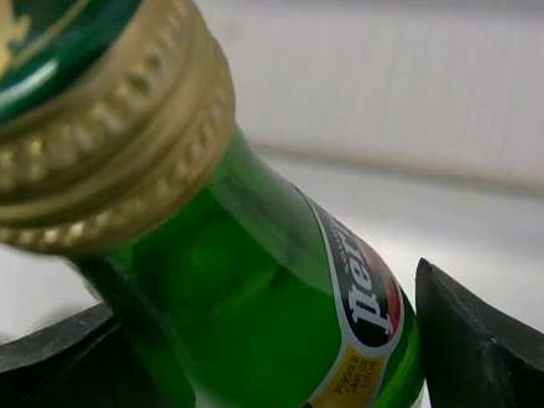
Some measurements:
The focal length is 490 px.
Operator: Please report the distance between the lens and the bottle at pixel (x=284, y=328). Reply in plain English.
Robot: Depth: 0.084 m.
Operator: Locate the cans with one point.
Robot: I don't see the cans anywhere in the frame.
